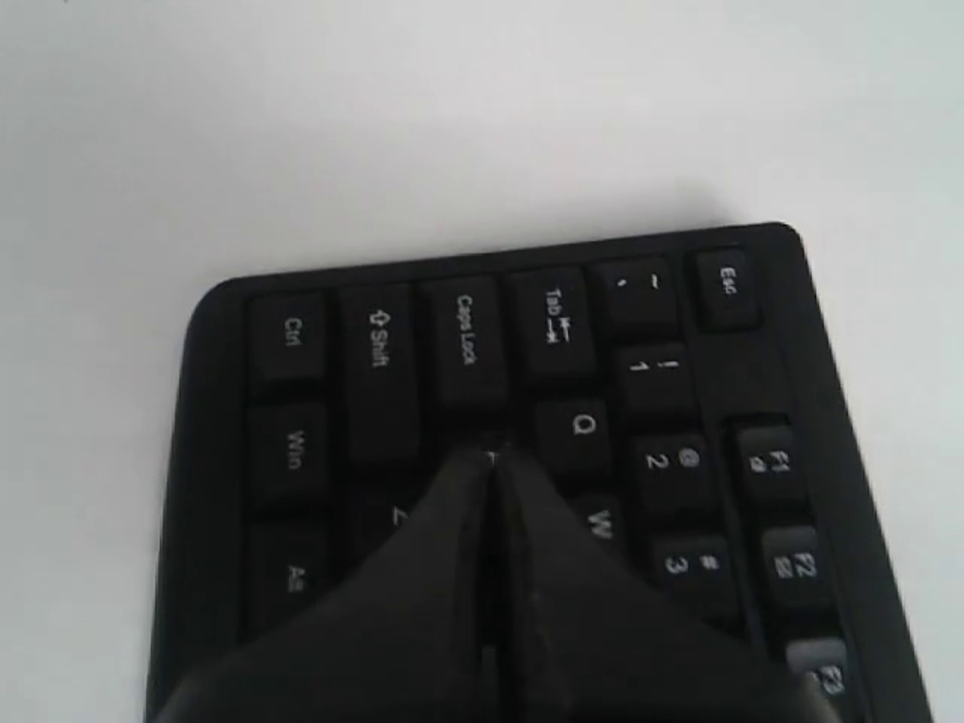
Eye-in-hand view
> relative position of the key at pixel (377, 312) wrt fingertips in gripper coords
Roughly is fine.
left: 2 cm, up: 2 cm, forward: 5 cm
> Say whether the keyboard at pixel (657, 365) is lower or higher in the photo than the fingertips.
higher
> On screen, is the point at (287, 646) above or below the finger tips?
below
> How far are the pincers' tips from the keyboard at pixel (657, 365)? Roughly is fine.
5 cm
